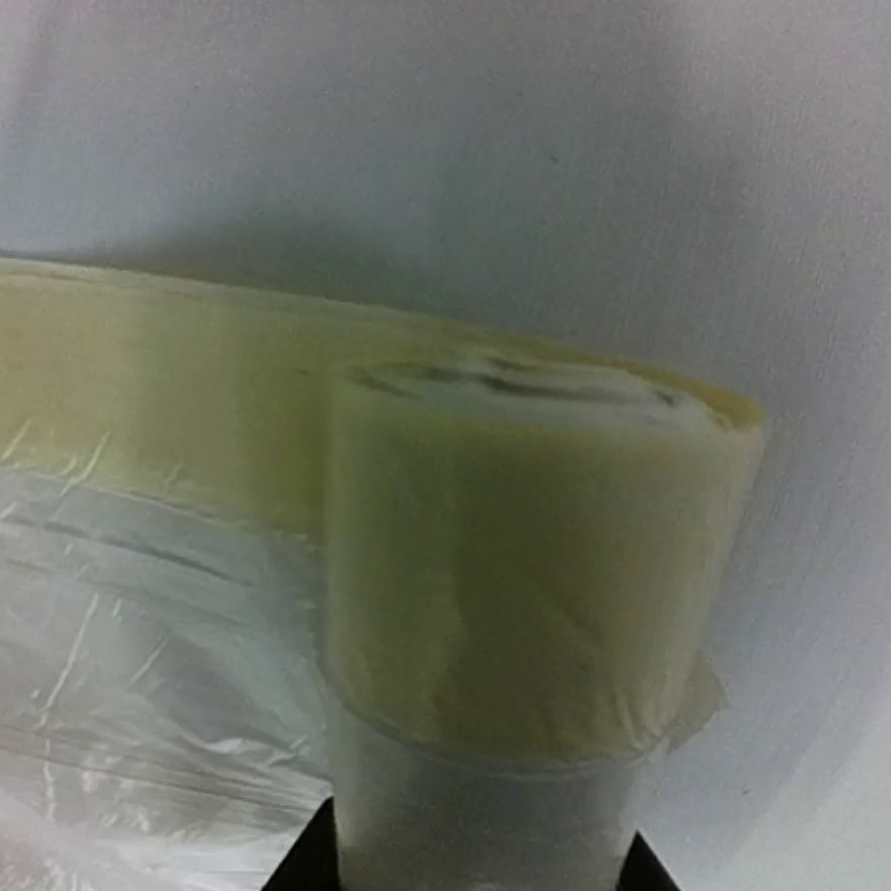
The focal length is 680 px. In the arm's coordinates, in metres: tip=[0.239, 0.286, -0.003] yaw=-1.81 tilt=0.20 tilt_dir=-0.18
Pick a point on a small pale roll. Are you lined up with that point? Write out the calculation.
Small pale roll: pixel (534, 516)
Where the gripper would land: (468, 812)
Error right in the picture: about 0.007 m
Error up in the picture: about 0.055 m
Picture right, in the arm's axes = (cos(yaw), sin(yaw)) = (cos(-1.81), sin(-1.81)) = (-0.237, -0.972)
Picture up, in the arm's axes = (-sin(yaw), cos(yaw)) = (0.972, -0.237)
Move = error right * picture right + error up * picture up = 0.007 * (-0.237, -0.972) + 0.055 * (0.972, -0.237) = (0.052, -0.020) m
New position = tip + move = (0.239, 0.286) + (0.052, -0.020) = (0.291, 0.266) m
Length of the move = sqrt(0.052^2 + (-0.020)^2) = 0.056 m
Lined up (within 0.02 m)? 0.056 >= 0.02, so no
